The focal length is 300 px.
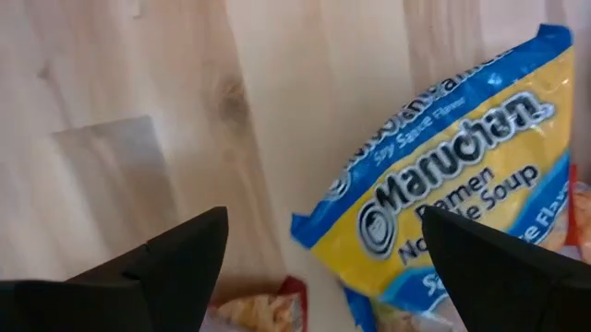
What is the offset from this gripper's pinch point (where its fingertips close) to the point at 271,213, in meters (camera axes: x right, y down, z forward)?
(-0.024, 0.004, 0.042)

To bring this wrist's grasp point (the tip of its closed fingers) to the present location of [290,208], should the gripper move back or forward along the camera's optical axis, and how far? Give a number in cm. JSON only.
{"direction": "forward", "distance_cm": 4.4}

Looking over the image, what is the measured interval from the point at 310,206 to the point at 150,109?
0.089 metres

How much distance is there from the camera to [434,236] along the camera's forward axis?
9.9 cm

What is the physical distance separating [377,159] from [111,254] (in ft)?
0.423

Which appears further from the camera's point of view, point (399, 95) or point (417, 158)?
point (399, 95)

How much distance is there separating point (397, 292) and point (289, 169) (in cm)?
7.5

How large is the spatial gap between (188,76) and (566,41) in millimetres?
167

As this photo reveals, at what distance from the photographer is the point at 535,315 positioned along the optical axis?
0.062 metres

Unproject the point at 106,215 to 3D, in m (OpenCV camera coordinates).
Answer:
(-0.088, 0.021, 0.136)

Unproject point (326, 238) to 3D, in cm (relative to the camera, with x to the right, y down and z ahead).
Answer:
(1.1, 2.7, 11.6)

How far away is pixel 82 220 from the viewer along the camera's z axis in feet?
0.439

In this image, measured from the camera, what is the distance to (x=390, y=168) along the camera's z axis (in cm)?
12.9

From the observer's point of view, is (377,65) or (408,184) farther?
(377,65)

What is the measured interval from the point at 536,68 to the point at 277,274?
15.4cm

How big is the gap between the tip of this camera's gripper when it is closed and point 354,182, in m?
0.024

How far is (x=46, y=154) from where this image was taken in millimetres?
128

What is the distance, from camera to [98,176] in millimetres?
133

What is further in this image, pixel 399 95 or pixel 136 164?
pixel 399 95

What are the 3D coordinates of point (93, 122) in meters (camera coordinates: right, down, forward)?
(-0.090, -0.020, 0.130)

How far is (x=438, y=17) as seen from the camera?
0.157 metres

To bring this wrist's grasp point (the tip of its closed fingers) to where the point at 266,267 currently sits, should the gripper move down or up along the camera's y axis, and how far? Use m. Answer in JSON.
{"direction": "down", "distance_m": 0.032}

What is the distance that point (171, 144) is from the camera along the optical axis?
0.452ft

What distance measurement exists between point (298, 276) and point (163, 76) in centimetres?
11.9

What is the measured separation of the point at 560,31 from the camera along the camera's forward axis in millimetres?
130
